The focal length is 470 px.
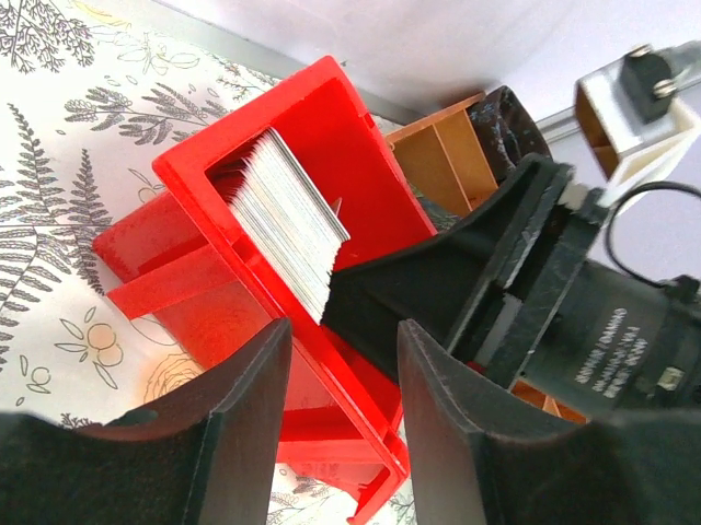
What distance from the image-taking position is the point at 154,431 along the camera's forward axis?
0.197ft

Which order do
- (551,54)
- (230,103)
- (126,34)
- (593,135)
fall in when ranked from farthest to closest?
(551,54) → (230,103) → (126,34) → (593,135)

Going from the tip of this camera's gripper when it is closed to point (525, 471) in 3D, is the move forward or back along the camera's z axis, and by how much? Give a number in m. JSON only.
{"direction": "back", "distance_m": 0.103}

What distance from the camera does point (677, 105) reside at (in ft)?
0.568

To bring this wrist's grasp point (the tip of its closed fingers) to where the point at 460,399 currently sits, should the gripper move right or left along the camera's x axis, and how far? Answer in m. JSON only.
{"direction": "right", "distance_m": 0.021}

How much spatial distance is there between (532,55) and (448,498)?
1.476 feet

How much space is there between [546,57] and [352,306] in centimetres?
36.8

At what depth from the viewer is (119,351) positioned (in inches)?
7.21

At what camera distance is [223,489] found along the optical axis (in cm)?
7.0

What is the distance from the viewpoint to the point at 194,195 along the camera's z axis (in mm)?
135

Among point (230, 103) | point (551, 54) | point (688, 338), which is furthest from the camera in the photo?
point (551, 54)

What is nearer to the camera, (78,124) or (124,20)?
(78,124)

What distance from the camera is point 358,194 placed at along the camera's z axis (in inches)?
9.34

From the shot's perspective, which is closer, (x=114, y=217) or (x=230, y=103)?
(x=114, y=217)

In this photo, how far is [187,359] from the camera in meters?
0.205

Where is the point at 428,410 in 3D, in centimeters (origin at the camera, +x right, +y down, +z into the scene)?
(1.5, 2.9, 9.2)

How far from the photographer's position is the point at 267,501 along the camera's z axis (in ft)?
0.353

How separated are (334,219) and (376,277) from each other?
0.099ft

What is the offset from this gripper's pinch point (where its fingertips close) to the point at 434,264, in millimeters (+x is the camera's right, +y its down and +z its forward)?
(35, -20, 41)

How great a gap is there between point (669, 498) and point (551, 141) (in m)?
0.673

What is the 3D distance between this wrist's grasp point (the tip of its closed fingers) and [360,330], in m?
0.051

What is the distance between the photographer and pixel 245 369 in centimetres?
9.9

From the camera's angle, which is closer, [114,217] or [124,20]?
[114,217]

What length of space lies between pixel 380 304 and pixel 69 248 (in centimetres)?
12.3

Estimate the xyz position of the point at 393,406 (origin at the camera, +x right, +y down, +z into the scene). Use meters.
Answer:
(0.019, 0.064, 0.207)

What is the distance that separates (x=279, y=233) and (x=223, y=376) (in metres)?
0.080

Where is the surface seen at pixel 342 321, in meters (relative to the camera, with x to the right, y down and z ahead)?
(-0.004, 0.025, 0.204)
